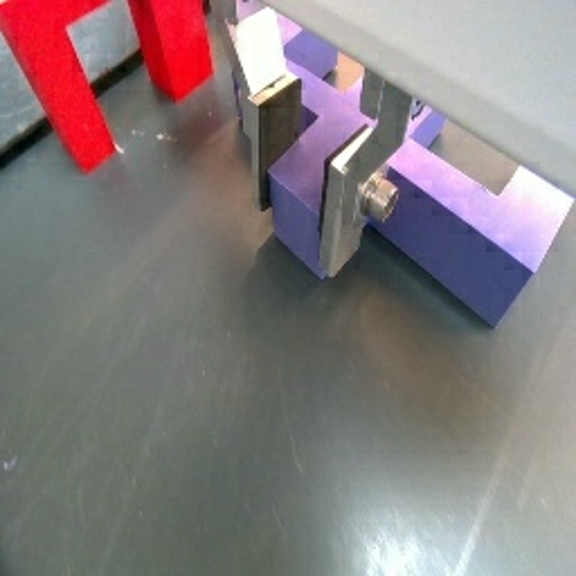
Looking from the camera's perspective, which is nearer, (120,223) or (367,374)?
(367,374)

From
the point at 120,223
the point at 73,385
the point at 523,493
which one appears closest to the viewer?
the point at 523,493

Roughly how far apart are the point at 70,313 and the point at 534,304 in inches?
7.83

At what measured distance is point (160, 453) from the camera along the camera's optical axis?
127 mm

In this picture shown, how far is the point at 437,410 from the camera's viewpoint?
12.9cm

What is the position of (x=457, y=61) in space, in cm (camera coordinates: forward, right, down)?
(6.0, 3.0, -3.0)

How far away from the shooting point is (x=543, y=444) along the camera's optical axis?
12.2cm

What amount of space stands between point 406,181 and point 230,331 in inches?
3.40

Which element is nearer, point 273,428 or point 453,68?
point 453,68

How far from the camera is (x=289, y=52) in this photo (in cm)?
19.6

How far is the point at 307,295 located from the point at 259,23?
3.17 inches

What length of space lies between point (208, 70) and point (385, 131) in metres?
0.162

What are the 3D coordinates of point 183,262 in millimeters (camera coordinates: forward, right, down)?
(164, -46, -10)

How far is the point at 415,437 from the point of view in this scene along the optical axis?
0.410 feet

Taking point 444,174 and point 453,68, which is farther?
point 444,174

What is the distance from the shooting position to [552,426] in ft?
0.407

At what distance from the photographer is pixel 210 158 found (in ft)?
0.638

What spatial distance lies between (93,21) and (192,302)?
206 mm

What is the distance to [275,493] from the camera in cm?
11.9

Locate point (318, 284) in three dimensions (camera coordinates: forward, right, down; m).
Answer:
(0.155, 0.016, -0.002)

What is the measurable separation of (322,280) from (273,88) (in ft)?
0.205

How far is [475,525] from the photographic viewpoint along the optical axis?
0.368 ft

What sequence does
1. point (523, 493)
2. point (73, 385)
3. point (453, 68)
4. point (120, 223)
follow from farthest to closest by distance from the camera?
point (120, 223)
point (73, 385)
point (523, 493)
point (453, 68)
